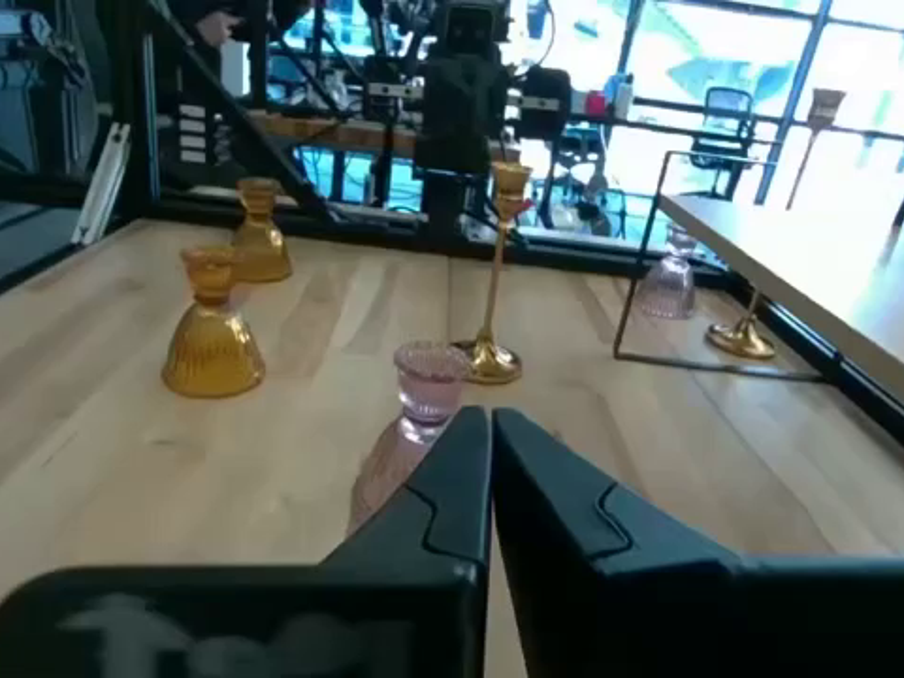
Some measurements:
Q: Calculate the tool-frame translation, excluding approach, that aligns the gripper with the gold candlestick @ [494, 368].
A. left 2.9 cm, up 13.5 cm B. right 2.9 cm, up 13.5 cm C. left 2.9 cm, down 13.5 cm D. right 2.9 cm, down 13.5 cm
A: D. right 2.9 cm, down 13.5 cm
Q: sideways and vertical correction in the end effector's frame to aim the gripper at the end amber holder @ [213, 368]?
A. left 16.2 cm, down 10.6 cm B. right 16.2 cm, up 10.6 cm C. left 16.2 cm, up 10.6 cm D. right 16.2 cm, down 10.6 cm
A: A. left 16.2 cm, down 10.6 cm
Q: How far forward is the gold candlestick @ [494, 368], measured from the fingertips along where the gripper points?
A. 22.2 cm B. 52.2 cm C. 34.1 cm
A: C. 34.1 cm
